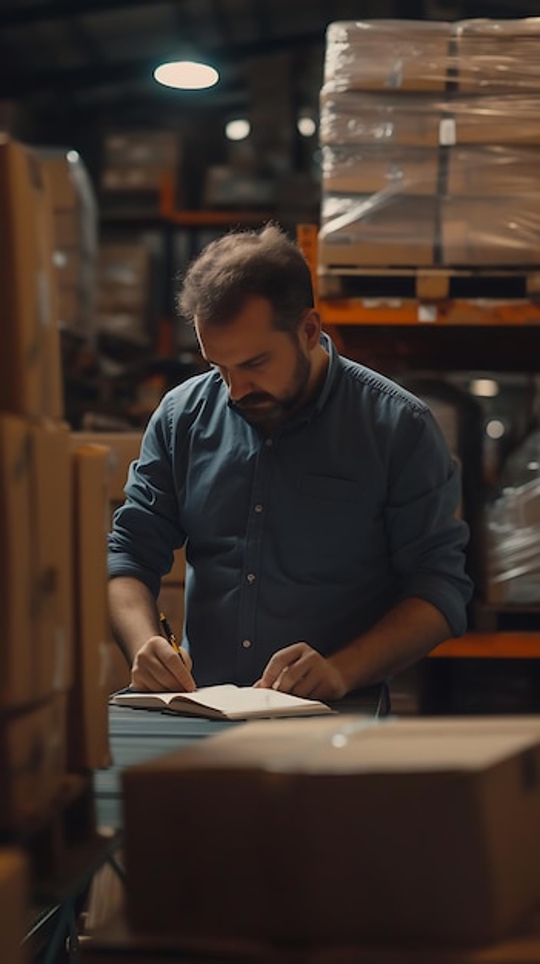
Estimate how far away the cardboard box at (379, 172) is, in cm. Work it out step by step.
Endpoints: (321, 168), (436, 172)
Physical span ≈ 36.1 cm
Span in the image = √((436 - 321)² + (172 - 168)²) = 115 px
Focal length ≈ 1390 px
Distance from the camera = focal length · physical span / span in the image = 1390 · 36.1 / 115 = 436.3 cm
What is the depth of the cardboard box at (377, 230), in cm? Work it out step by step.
Endpoints: (319, 231), (434, 231)
Physical span ≈ 35.7 cm
Span in the image = 434 - 319 = 115 px
Distance from the camera = focal length · physical span / span in the image = 1390 · 35.7 / 115 = 431.5 cm
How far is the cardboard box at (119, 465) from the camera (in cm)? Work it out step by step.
Endpoints: (113, 432), (114, 507)
Physical span ≈ 24.6 cm
Span in the image = √((114 - 113)² + (507 - 432)²) = 75 px
Distance from the camera = focal length · physical span / span in the image = 1390 · 24.6 / 75 = 455.9 cm
